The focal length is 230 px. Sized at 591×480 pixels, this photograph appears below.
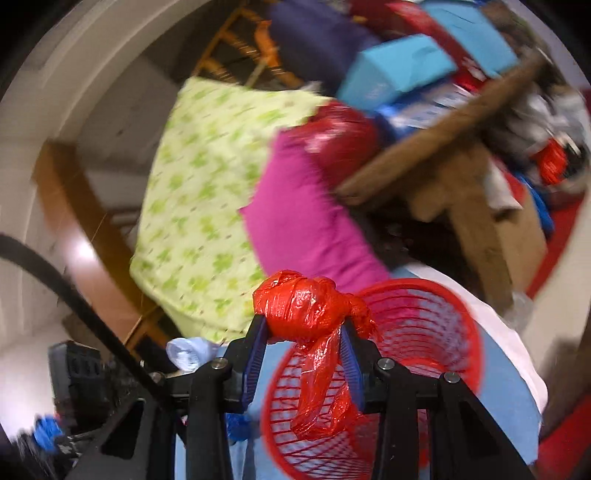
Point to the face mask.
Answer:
(188, 353)

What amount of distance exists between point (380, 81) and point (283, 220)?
0.336m

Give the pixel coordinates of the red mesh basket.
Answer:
(425,321)

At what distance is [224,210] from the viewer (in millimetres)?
1101

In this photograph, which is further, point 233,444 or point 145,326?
point 145,326

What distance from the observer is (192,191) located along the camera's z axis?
1.094 meters

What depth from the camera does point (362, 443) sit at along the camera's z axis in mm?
210

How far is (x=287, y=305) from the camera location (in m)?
0.124

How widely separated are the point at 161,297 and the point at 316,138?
118.8cm

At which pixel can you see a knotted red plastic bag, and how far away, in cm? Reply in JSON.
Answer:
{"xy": [310, 307], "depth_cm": 12.3}

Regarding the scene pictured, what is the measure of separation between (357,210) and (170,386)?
0.341 m

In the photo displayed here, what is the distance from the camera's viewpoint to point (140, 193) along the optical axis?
3043 mm

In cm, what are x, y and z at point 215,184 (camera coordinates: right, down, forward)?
(-43.5, -39.4, 108.0)

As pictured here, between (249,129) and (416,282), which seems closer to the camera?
(416,282)

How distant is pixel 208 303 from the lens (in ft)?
3.595

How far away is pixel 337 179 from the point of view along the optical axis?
36.7 centimetres

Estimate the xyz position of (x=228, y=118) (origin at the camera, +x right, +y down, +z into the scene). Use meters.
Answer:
(-0.303, -0.610, 0.802)

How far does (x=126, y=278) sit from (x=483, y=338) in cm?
161.2

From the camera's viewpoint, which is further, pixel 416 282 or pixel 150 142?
pixel 150 142

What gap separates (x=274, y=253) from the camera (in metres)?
0.433
